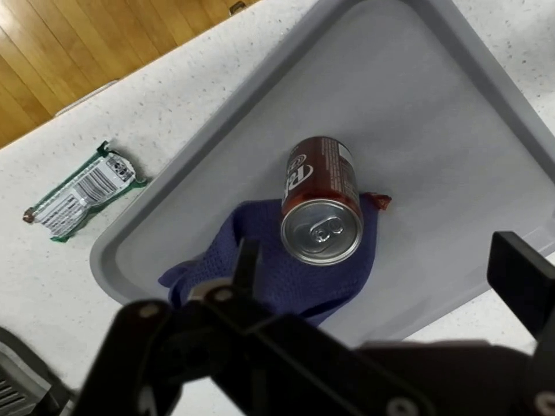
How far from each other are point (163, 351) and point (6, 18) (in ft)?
4.58

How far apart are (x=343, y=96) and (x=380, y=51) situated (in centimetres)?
4.3

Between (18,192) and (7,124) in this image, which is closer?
(18,192)

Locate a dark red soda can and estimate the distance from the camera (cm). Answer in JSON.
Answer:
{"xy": [322, 174], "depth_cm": 29.0}

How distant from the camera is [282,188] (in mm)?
384

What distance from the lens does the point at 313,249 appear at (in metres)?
0.28

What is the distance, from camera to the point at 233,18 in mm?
313

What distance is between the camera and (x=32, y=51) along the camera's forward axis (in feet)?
3.98

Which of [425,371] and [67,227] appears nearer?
[425,371]

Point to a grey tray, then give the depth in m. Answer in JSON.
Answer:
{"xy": [414, 98], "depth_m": 0.330}

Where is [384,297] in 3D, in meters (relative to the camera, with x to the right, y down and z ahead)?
(0.113, 0.094, 0.442)

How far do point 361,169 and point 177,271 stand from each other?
8.26 inches

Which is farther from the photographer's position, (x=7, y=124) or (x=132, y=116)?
(x=7, y=124)

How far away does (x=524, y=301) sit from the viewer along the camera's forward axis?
13.4 centimetres

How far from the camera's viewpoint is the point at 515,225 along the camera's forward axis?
0.38 m

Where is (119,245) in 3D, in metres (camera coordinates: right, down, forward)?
(-0.158, 0.038, 0.432)

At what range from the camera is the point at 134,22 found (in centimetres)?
114.5

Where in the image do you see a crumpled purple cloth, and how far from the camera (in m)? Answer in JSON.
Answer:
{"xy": [322, 289], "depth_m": 0.384}

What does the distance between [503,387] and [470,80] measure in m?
0.29

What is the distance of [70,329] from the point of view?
0.51 m
